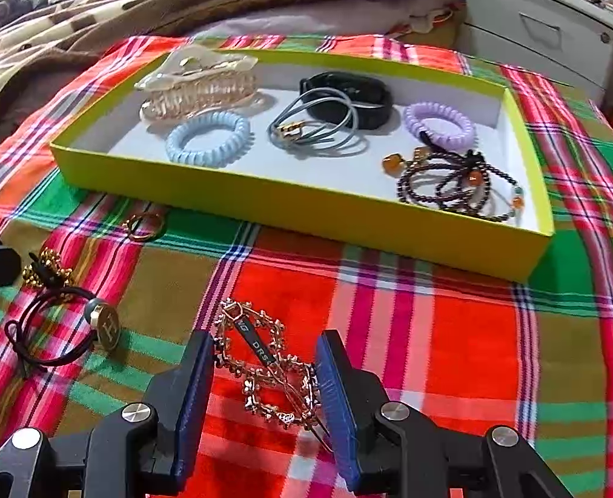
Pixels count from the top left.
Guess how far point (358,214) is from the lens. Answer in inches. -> Around 6.2 inches.
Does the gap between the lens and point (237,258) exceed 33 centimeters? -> No.
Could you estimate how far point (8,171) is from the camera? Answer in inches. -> Around 9.0 inches.
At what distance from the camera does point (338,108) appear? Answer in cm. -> Around 22.7 centimeters.
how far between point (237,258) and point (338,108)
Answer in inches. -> Around 4.8 inches.
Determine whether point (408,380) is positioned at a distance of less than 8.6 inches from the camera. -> Yes.
